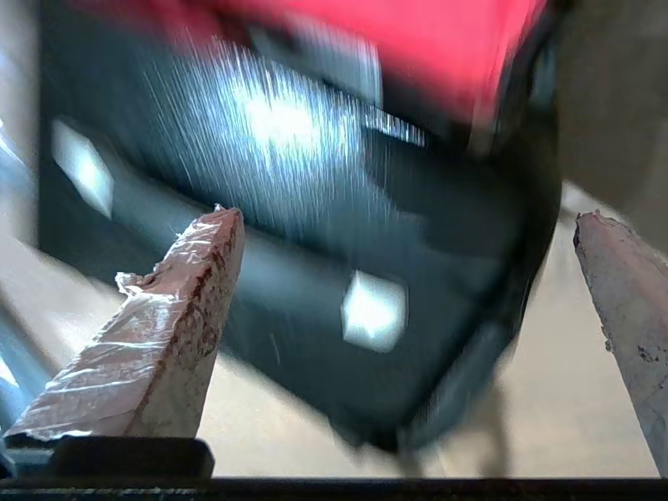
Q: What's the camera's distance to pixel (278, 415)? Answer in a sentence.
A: The distance between the lens and pixel (278, 415) is 52.4 cm.
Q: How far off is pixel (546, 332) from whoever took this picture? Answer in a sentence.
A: Looking through the camera, pixel (546, 332) is about 36.0 cm away.
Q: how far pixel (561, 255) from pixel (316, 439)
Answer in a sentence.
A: The vector from pixel (561, 255) to pixel (316, 439) has a length of 34.4 cm.
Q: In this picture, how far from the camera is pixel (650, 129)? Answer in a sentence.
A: The z-distance from the camera to pixel (650, 129) is 27.8 cm.
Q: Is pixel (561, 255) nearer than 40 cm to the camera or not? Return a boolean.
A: true
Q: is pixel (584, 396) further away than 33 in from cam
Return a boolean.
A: false
